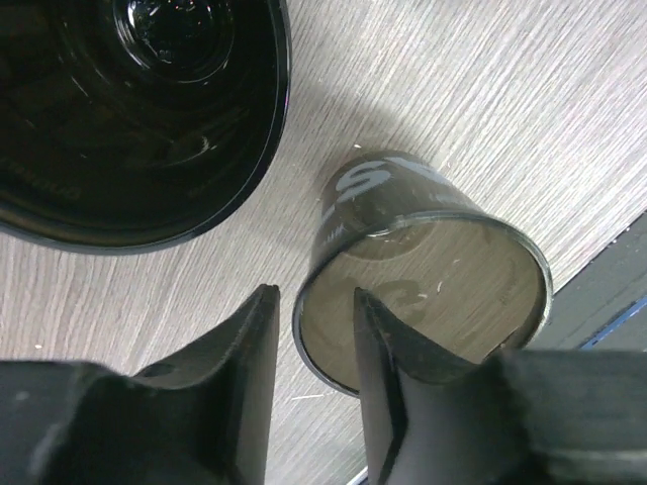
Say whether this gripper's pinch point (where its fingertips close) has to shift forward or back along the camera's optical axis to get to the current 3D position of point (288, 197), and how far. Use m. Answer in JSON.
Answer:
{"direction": "forward", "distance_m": 0.061}

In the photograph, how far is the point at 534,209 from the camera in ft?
0.739

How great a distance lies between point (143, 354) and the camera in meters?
0.267

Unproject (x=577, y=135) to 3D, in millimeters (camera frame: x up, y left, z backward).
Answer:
(56, -131, -202)

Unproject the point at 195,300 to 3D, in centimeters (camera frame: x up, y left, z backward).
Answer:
(-3.4, 7.9, -24.4)

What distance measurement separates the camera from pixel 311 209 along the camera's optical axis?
21.5cm

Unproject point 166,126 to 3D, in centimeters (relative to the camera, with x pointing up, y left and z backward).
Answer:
(4.3, 5.8, -14.4)

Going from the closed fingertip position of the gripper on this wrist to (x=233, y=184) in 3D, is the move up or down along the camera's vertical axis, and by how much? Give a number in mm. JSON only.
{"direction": "up", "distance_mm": 33}

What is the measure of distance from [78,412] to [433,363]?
6.1 centimetres

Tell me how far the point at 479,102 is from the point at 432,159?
0.034m

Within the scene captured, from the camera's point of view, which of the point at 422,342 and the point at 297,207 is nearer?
the point at 422,342

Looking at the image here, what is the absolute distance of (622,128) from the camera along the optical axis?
202 mm

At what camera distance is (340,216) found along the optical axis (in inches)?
5.77

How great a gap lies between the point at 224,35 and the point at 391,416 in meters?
0.150

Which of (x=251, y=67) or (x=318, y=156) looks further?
(x=318, y=156)

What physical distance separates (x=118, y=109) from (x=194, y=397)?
124 mm

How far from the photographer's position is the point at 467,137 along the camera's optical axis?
0.199 metres

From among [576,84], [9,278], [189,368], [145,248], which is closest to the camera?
[189,368]

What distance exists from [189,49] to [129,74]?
0.083 ft

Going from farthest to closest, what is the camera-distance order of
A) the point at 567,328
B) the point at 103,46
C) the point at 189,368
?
the point at 567,328
the point at 103,46
the point at 189,368

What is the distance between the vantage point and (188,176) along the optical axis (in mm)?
114

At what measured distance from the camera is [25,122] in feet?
0.356

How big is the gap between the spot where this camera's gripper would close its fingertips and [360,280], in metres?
0.058

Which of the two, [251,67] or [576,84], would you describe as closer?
[251,67]

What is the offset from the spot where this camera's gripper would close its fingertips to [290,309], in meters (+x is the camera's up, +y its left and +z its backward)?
(-0.024, 0.018, -0.106)

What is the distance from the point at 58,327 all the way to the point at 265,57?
0.247 m

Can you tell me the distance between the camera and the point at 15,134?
0.343 ft
